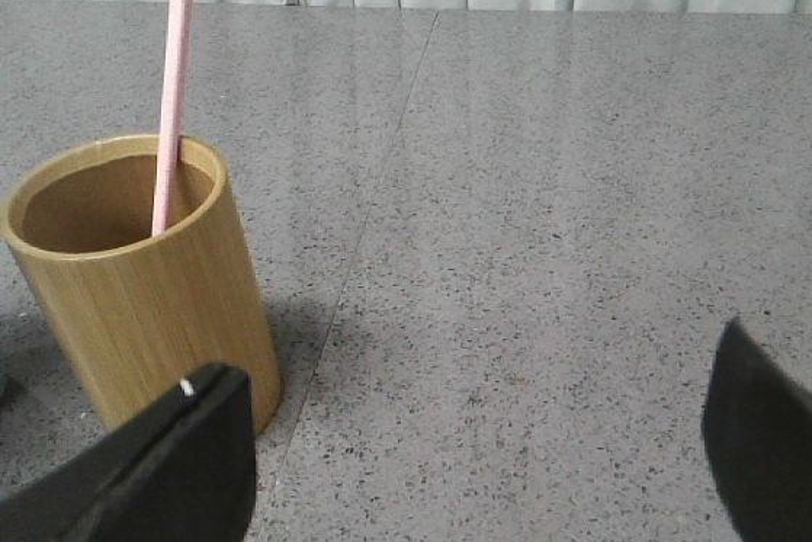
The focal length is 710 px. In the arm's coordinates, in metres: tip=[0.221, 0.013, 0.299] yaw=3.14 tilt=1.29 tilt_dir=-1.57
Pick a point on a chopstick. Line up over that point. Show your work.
Chopstick: at (172, 71)
Going straight down, the gripper lands: below the picture
Offset right in the picture ≈ -0.119 m
Offset up in the picture ≈ 0.193 m
Picture right, in the arm's axes = (cos(yaw), sin(yaw)) = (cos(3.14), sin(3.14)) = (-1.000, 0.002)
Picture up, in the arm's axes = (-sin(yaw), cos(yaw)) = (-0.002, -1.000)
Move = offset right × picture right + offset up × picture up = -0.119 × (-1.000, 0.002) + 0.193 × (-0.002, -1.000) = (0.119, -0.193) m
Target = tip + move = (0.221, 0.013) + (0.119, -0.193) = (0.340, -0.180) m
Distance to move = √(0.119² + (-0.193)²) = 0.227 m
Lined up before the move (within 0.02 m)? 0.227 ≥ 0.02, so no
